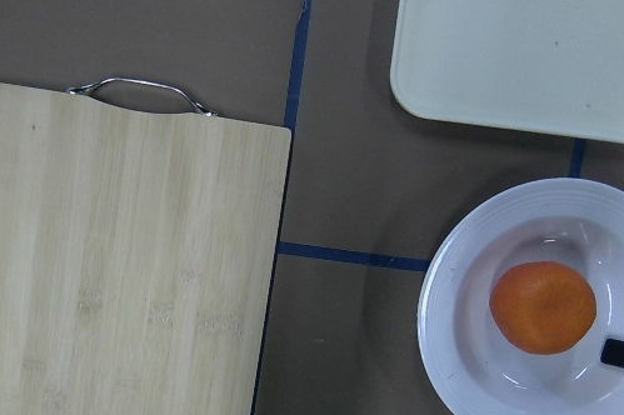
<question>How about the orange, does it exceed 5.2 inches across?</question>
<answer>no</answer>
